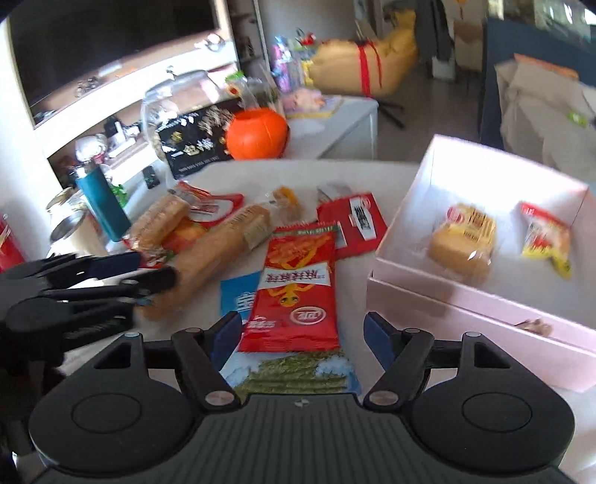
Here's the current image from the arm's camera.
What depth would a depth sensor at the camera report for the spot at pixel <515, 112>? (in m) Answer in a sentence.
It's roughly 0.92 meters from the lens.

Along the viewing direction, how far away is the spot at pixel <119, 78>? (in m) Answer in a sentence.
The spot at pixel <119, 78> sits about 1.28 meters away.

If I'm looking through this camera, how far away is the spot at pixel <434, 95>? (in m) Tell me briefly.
Roughly 2.26 meters from the viewpoint.

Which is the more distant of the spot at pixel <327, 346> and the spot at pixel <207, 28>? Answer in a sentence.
The more distant is the spot at pixel <207, 28>.

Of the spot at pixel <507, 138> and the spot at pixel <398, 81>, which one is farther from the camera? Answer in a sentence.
That would be the spot at pixel <398, 81>.

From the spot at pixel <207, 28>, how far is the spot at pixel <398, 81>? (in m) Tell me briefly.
Estimated: 1.58 meters.

